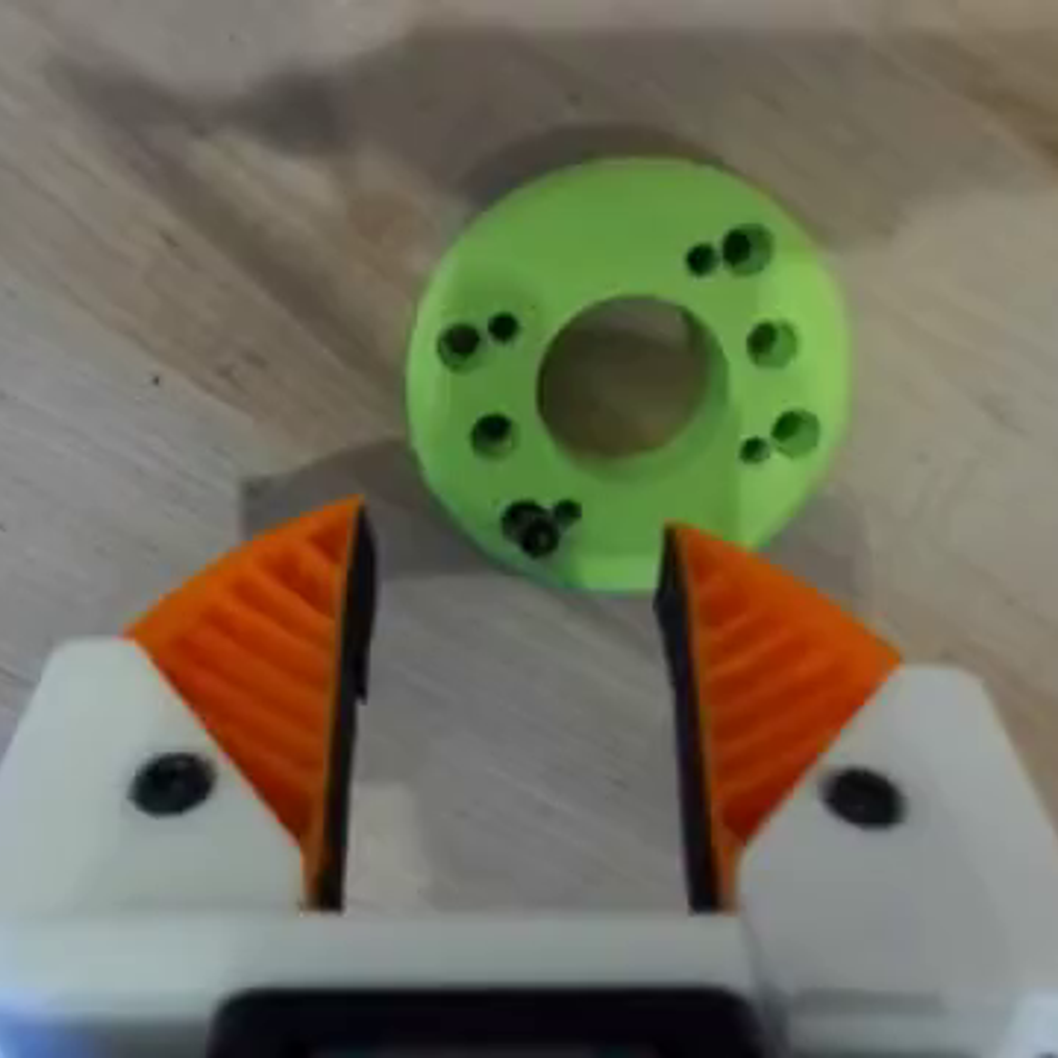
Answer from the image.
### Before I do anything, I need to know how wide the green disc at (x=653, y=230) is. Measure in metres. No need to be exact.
Side to side, the width of the green disc at (x=653, y=230) is about 0.09 m.

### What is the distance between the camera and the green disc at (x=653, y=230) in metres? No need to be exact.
The depth of the green disc at (x=653, y=230) is 0.21 m.

